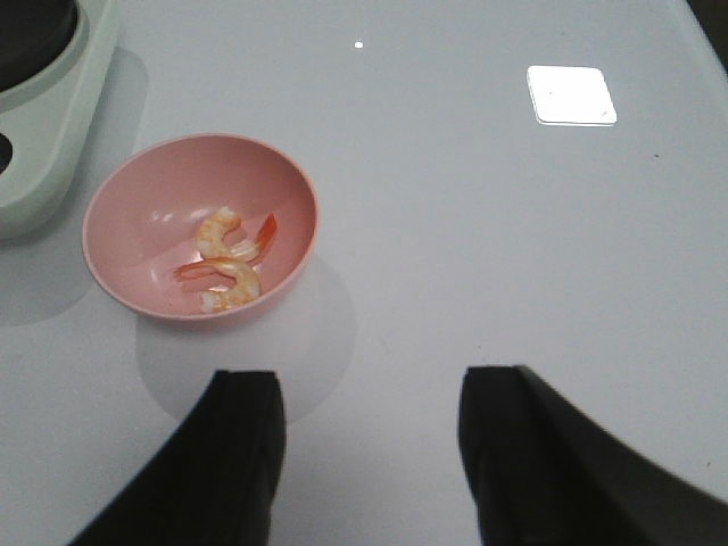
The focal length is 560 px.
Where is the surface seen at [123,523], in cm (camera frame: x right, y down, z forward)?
(-3.0, 3.4, 7.2)

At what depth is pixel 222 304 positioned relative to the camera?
13.49 inches

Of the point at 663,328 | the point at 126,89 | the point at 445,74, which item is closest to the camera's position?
the point at 663,328

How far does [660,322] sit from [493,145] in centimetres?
18.0

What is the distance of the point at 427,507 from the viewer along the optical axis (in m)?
0.305

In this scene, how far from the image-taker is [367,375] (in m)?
0.343

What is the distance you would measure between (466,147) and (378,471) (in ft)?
0.849

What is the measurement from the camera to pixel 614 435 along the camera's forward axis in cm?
32.9

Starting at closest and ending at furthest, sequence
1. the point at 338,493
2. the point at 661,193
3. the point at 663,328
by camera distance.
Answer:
the point at 338,493 → the point at 663,328 → the point at 661,193

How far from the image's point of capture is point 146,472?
0.265ft

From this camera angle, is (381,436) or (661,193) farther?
(661,193)

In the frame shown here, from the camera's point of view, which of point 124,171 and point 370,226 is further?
point 370,226

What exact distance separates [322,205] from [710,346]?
27.5 cm

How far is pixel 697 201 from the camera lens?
1.408 feet

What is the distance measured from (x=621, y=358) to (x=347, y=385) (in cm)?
17.4

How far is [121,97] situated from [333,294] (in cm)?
25.0

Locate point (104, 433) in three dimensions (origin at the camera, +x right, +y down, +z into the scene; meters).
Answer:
(-0.144, 0.098, 0.317)

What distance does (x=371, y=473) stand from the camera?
31.3 centimetres

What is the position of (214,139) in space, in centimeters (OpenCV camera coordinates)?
(-9.4, -7.7, 36.1)

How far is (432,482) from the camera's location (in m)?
0.312

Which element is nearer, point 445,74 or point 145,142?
point 145,142

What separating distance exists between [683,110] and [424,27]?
0.780 feet

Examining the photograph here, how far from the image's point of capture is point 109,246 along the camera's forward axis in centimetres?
33.2
